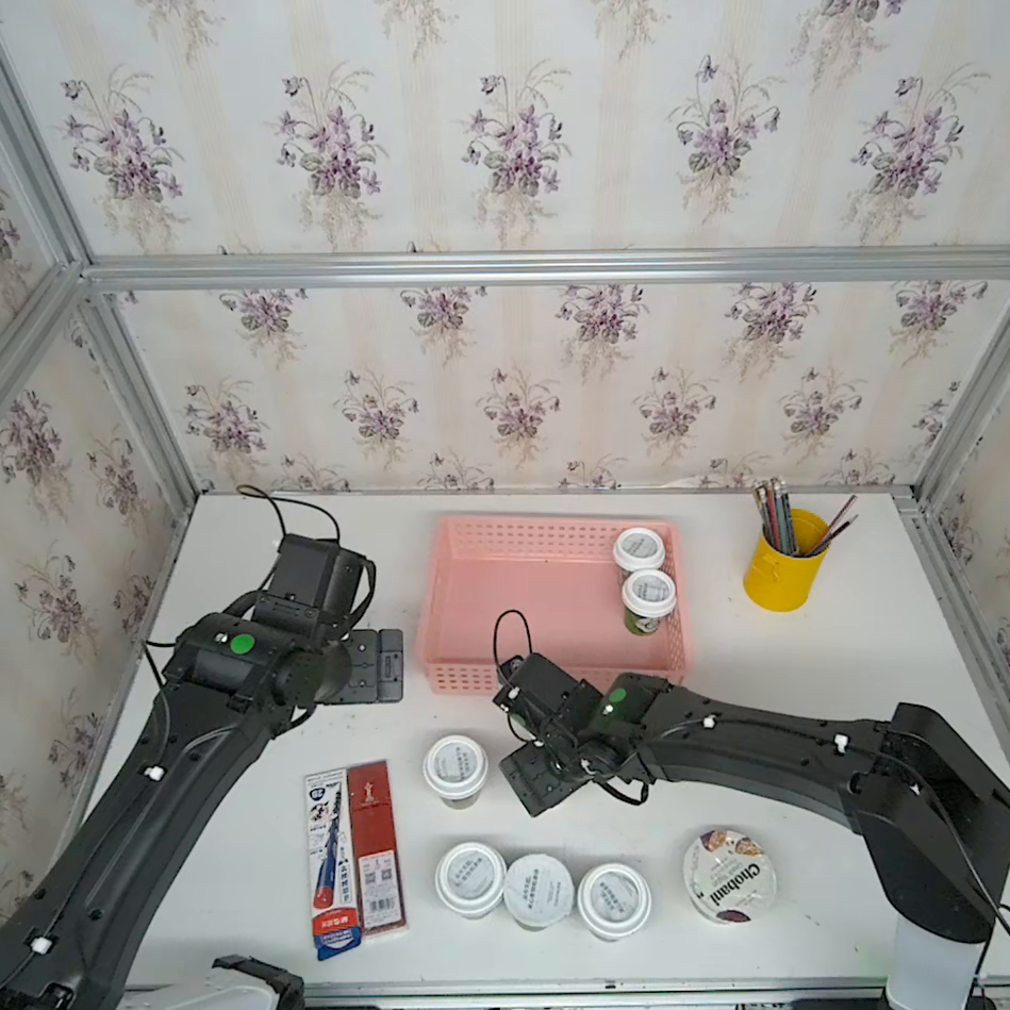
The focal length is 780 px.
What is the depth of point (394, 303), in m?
1.026
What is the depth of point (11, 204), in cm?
85.0
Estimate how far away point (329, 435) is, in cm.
118.0
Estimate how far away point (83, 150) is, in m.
0.868
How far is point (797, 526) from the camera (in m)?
1.045
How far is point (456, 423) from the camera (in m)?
1.172
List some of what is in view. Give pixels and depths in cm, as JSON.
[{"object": "yellow pencil cup", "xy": [772, 580], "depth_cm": 103.2}, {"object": "red pencil box", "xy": [379, 873], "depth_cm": 84.3}, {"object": "wide Chobani yogurt cup", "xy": [730, 876], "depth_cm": 80.8}, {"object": "pencils in cup", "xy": [777, 511], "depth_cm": 101.0}]
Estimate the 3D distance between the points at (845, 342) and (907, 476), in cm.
29.3
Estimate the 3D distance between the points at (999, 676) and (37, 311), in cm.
129.4
